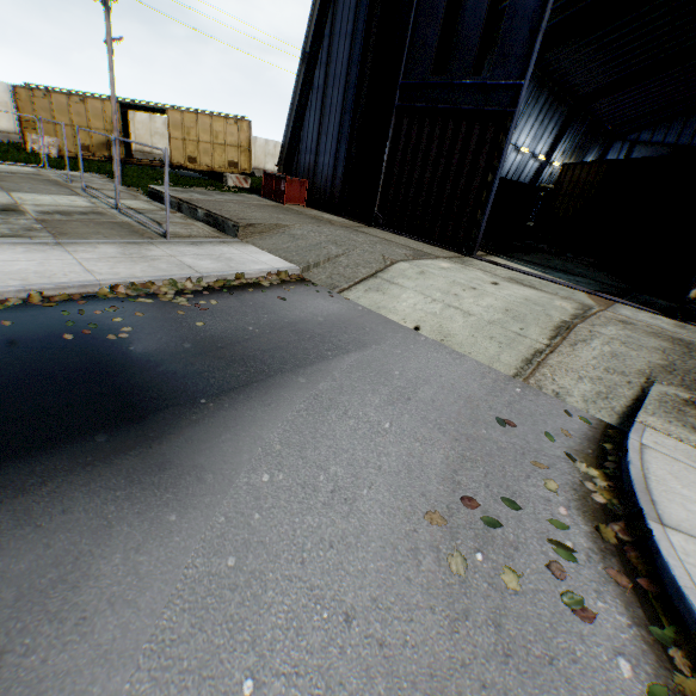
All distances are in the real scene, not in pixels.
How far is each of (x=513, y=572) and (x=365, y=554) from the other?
1.23m

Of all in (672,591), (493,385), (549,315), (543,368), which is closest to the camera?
(672,591)

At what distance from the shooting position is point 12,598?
244cm

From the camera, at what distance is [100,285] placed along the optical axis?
6765 millimetres

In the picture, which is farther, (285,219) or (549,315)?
(285,219)

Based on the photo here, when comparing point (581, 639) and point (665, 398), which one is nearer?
point (581, 639)

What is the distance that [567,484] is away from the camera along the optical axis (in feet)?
14.0

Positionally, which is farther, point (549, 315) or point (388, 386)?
point (549, 315)

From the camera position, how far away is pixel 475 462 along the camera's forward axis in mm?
4341

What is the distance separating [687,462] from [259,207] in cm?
1471

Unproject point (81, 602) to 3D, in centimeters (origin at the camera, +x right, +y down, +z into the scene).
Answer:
(-169, 161, 249)

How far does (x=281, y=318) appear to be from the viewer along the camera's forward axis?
7.16 metres

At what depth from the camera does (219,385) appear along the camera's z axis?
4877 mm

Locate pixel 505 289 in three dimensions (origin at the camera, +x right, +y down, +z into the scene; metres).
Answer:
(3.89, -1.45, 9.33)

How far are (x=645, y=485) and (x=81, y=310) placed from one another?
26.0ft

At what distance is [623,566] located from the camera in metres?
3.40

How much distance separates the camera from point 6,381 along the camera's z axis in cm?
427

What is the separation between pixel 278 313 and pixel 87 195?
37.8ft

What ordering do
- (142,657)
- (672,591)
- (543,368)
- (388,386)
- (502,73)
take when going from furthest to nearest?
1. (502,73)
2. (543,368)
3. (388,386)
4. (672,591)
5. (142,657)

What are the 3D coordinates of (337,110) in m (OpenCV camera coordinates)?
(-0.45, -9.98, 15.78)

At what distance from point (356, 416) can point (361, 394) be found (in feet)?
1.70

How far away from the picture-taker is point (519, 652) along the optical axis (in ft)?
8.65

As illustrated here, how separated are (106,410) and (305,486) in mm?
2306
